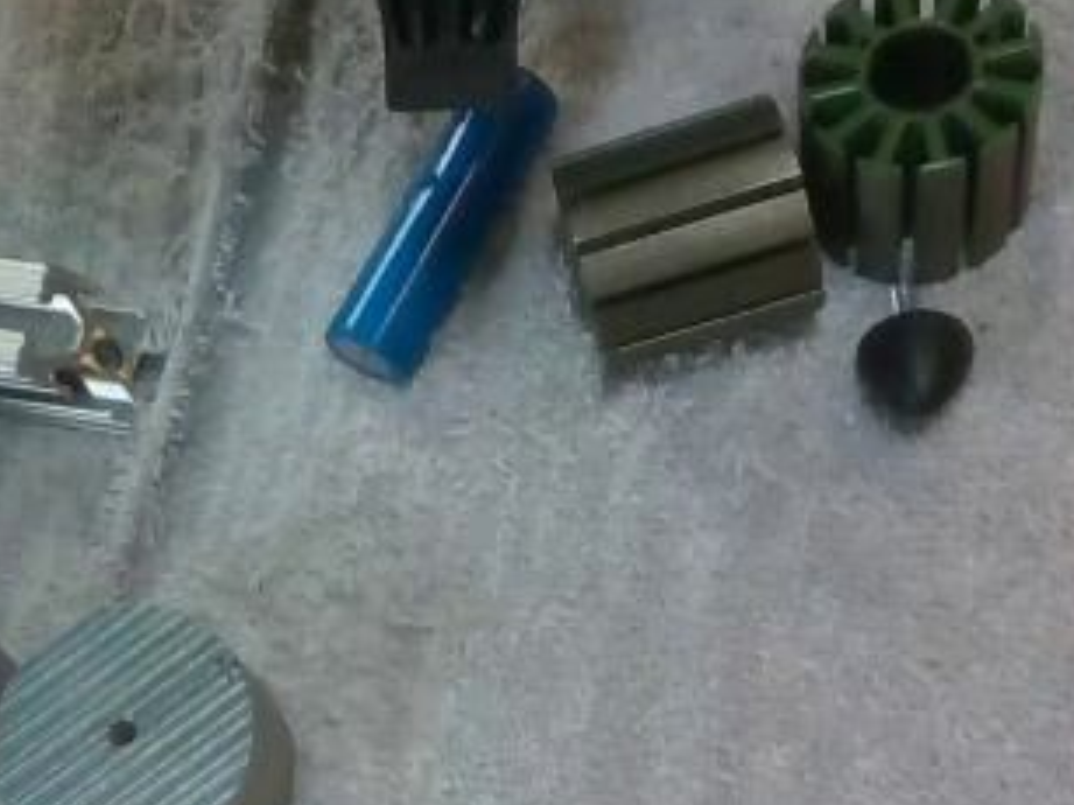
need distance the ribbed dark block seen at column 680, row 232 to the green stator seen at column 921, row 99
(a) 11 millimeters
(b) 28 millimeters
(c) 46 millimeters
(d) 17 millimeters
(c) 46 millimeters
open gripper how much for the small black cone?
21 millimeters
